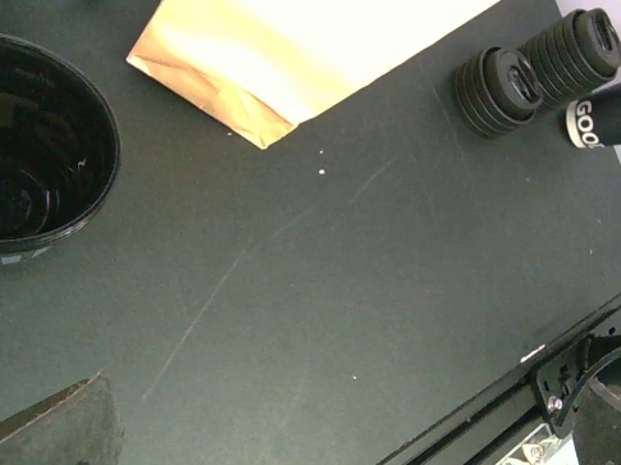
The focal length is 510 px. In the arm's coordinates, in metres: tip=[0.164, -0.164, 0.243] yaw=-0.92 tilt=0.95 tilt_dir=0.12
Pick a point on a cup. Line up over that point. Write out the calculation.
Cup: at (12, 149)
Spot straight below the gripper: (107, 403)
Gap right in the picture ≈ -0.071 m
Gap up in the picture ≈ 0.127 m
Picture right, in the arm's axes = (cos(yaw), sin(yaw)) = (cos(-0.92), sin(-0.92)) = (0.606, -0.796)
Picture up, in the arm's axes = (-sin(yaw), cos(yaw)) = (0.796, 0.606)
Move = gap right · picture right + gap up · picture up = -0.071 · (0.606, -0.796) + 0.127 · (0.796, 0.606) = (0.058, 0.133) m
Target = tip + move = (0.164, -0.164) + (0.058, 0.133) = (0.222, -0.031) m
Distance to move = √(0.058² + 0.133²) = 0.145 m
Lined up before moving (within 0.02 m)? 0.145 ≥ 0.02, so no
